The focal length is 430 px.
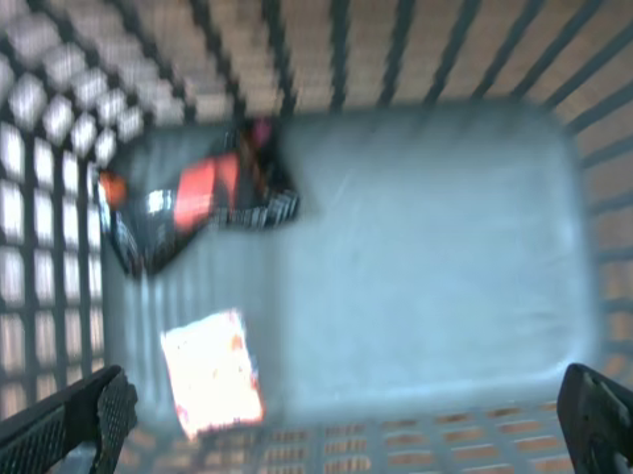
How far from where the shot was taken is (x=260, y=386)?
31.0 cm

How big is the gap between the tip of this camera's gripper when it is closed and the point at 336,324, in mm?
222

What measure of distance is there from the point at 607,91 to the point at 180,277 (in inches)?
12.54

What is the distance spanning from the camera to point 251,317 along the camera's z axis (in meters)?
0.317

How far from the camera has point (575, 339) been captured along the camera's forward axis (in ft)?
0.997

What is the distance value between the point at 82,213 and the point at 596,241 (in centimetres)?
36.2

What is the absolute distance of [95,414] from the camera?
0.281 feet

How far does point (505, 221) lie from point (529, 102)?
0.311 feet

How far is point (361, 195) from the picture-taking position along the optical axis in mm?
325

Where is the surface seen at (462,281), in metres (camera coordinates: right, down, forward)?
(0.110, 0.033, 0.316)

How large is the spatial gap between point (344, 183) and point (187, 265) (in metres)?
0.132

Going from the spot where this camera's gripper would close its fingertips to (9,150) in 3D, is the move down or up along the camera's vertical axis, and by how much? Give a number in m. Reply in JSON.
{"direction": "up", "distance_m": 0.080}

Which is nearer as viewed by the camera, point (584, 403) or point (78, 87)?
point (584, 403)

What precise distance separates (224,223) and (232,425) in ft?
0.477

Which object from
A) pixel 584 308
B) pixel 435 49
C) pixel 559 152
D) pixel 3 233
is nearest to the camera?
pixel 3 233

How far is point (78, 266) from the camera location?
0.983 feet

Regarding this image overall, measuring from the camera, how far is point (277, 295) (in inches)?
12.56

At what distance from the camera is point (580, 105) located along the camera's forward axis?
0.951 feet

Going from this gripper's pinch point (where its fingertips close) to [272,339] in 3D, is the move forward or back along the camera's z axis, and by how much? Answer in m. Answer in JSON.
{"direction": "forward", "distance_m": 0.220}

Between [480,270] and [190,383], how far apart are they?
0.225 meters

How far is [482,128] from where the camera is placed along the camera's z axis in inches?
12.84

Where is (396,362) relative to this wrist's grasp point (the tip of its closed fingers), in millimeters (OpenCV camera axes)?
(53, 59, 216)

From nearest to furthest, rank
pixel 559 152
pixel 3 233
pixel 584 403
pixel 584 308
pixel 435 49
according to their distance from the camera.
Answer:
1. pixel 584 403
2. pixel 3 233
3. pixel 435 49
4. pixel 584 308
5. pixel 559 152

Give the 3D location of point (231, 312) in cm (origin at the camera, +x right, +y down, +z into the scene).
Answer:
(-6.1, 5.5, 31.5)

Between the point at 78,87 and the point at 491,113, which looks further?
the point at 491,113

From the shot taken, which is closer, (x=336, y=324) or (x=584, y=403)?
(x=584, y=403)

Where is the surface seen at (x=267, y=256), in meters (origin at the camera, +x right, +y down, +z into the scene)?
(-0.036, 0.014, 0.323)
